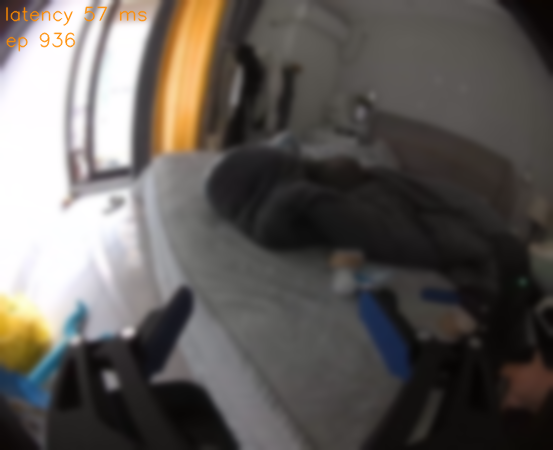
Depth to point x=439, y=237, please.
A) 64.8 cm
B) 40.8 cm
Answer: B
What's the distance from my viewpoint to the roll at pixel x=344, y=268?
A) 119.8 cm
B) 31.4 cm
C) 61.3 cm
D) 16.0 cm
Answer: B
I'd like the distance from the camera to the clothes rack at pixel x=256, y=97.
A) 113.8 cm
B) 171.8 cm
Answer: B
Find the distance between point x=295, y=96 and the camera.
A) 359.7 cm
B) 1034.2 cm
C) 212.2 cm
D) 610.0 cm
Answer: C
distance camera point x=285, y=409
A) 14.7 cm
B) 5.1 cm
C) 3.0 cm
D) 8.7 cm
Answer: A
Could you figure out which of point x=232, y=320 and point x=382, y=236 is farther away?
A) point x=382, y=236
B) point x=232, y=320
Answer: A
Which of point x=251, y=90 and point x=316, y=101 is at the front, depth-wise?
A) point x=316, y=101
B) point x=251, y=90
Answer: B
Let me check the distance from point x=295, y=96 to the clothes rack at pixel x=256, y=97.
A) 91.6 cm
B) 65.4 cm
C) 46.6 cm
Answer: B
